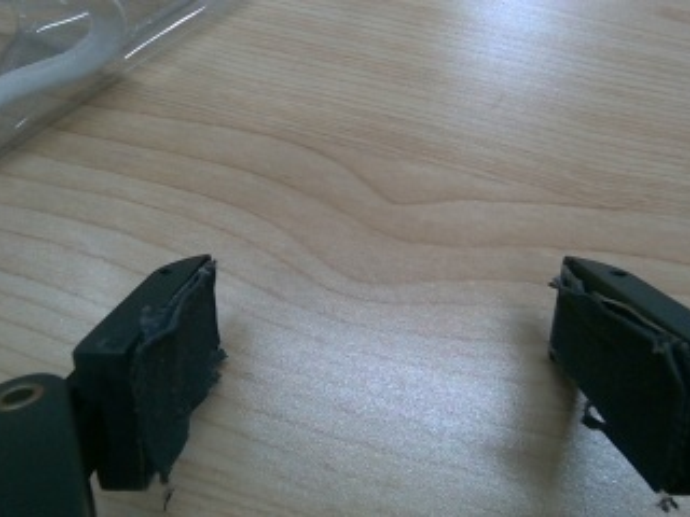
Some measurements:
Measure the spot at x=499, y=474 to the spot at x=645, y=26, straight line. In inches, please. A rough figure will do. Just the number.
6
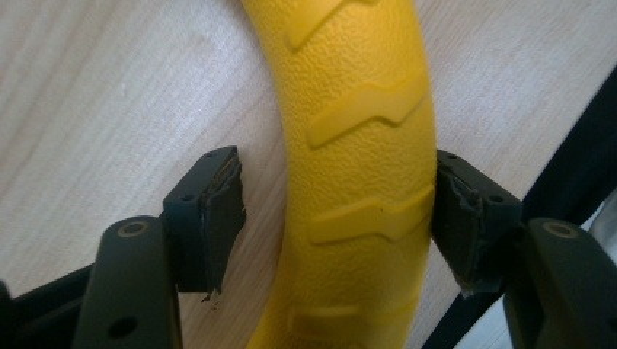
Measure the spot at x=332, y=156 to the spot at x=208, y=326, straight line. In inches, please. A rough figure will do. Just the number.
3
